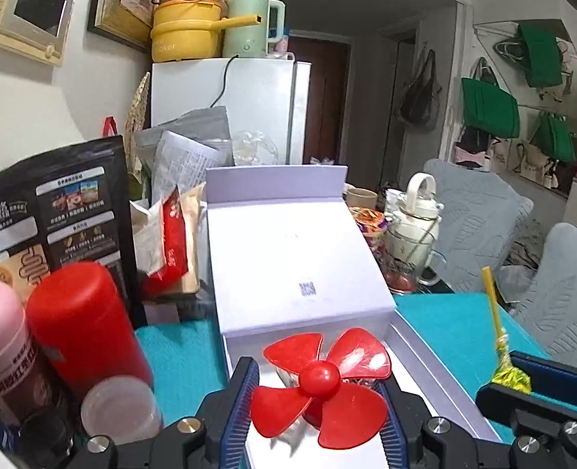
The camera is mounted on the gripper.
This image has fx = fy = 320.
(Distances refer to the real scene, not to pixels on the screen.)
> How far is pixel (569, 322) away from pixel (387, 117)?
Approx. 293.6 centimetres.
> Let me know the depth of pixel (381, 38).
Approx. 288.2 centimetres.
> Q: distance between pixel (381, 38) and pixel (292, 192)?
Approx. 335.0 centimetres.
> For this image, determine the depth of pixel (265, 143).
Approx. 75.2 centimetres.
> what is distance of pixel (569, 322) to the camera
Approx. 40.0 centimetres.
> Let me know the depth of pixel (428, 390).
Approx. 30.5 centimetres.
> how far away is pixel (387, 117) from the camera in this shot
Approx. 295.8 centimetres.
